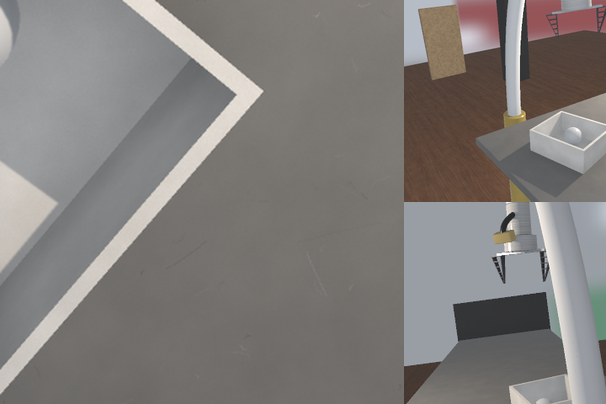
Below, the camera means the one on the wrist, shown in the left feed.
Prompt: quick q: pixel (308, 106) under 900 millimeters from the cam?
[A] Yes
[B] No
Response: [A]

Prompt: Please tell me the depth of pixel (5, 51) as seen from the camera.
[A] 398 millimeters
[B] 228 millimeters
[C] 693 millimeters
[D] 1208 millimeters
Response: [A]

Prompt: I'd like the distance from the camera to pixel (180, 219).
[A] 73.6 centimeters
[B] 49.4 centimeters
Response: [B]

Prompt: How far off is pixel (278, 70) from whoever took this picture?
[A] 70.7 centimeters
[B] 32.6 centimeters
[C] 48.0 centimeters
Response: [C]

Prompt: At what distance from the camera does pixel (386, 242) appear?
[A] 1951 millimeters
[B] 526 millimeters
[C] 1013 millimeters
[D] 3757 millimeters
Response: [B]

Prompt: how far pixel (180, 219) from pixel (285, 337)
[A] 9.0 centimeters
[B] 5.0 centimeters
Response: [A]

